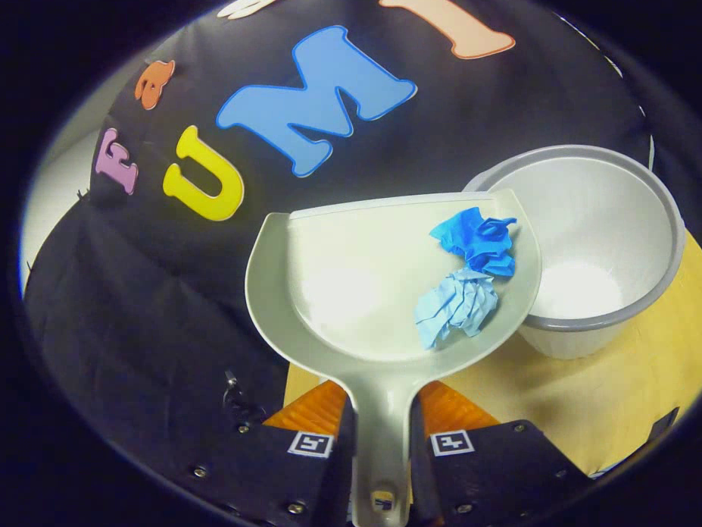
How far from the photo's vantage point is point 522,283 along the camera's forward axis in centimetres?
11.5

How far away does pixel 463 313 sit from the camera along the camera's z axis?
0.125 meters

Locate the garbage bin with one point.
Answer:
[662,209]

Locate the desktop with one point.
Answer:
(578,399)

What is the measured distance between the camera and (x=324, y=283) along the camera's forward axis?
0.530ft

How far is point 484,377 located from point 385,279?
0.320m

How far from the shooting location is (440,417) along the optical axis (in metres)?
0.075

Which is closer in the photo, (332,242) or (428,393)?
(428,393)

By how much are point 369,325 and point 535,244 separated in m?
0.112

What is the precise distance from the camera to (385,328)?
140 millimetres

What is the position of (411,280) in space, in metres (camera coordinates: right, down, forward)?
(0.037, 0.012, 0.149)

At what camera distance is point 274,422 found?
76 mm

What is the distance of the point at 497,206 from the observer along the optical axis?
5.84 inches

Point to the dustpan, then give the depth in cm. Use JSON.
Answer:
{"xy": [351, 285], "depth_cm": 15.6}

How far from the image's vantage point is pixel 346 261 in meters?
0.164

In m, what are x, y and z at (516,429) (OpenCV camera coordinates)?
(0.055, 0.063, 0.052)

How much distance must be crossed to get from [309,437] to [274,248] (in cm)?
14.2

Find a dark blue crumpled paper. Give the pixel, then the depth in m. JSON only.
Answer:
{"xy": [478, 239], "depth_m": 0.138}

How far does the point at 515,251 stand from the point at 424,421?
0.120m

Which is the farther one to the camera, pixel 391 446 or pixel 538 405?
pixel 538 405

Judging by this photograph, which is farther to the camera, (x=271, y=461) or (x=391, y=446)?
(x=391, y=446)
